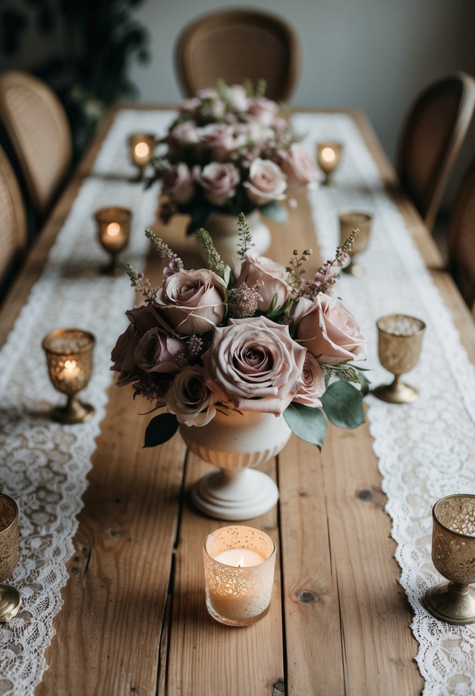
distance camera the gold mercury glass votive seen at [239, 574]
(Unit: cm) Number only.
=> 102.7
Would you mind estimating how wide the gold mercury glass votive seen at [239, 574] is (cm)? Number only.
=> 6.2
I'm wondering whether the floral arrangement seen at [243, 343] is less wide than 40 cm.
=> yes
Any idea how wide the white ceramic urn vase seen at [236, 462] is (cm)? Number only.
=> 10.8
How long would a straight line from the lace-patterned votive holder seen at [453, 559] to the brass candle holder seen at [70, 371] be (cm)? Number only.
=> 49.6
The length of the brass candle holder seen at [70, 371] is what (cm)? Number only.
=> 10.7
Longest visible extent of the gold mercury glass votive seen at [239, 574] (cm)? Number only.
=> 9.1
